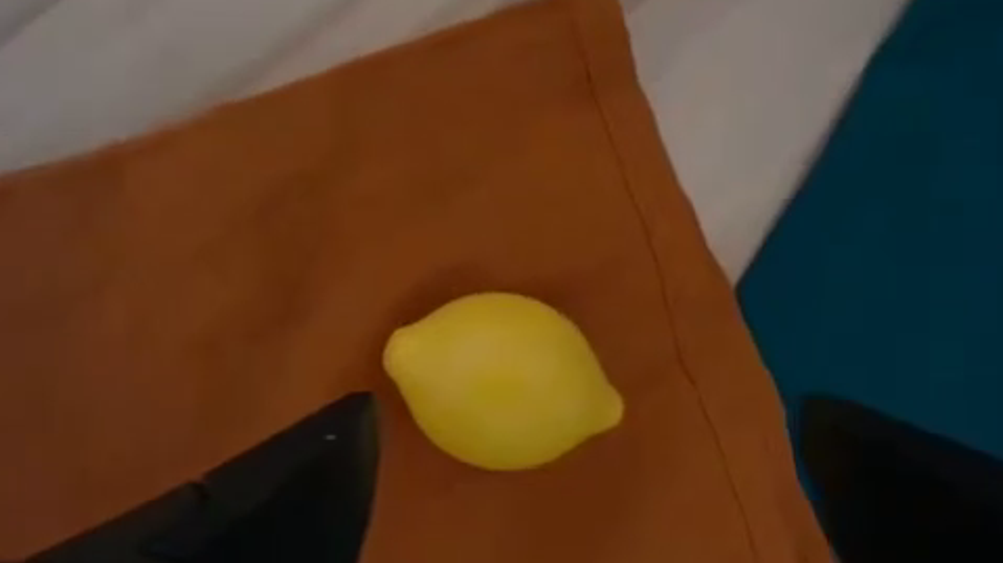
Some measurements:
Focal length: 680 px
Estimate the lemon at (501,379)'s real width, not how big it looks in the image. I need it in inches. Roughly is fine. 2 in.
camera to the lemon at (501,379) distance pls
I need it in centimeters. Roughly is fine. 16 cm.
